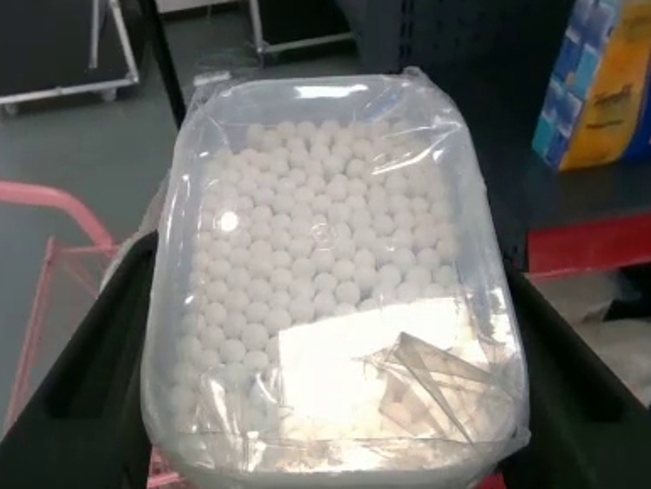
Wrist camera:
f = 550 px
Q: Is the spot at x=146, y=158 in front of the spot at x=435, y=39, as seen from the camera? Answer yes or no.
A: No
